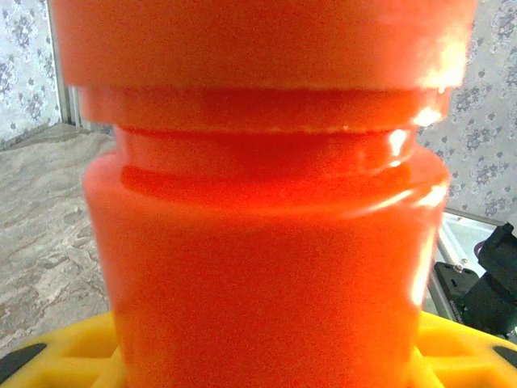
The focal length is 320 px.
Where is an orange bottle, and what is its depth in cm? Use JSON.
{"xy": [266, 198], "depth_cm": 4.6}
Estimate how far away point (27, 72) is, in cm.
55.9
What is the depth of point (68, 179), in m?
0.492
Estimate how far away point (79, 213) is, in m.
0.434
